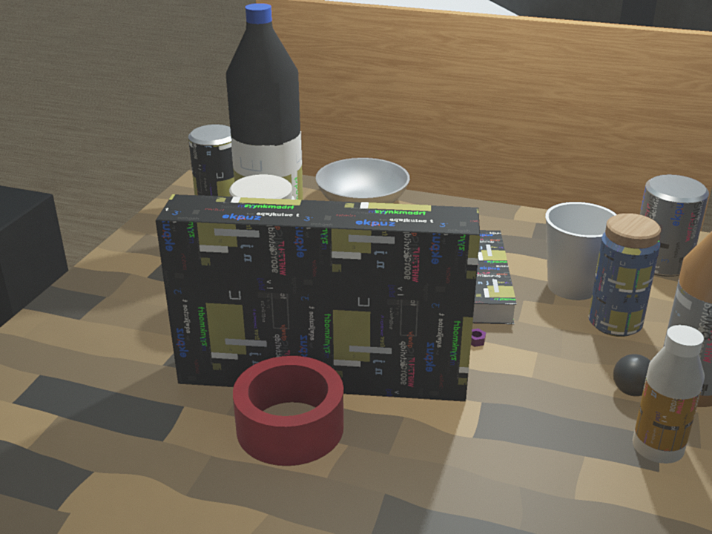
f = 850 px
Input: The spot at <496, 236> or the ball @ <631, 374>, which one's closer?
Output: Should be the ball @ <631, 374>.
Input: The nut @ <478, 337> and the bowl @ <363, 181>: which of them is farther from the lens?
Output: The bowl, I'd say.
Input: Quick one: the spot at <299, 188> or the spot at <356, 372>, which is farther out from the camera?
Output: My answer is the spot at <299, 188>.
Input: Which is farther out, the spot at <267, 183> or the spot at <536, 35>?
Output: The spot at <536, 35>.
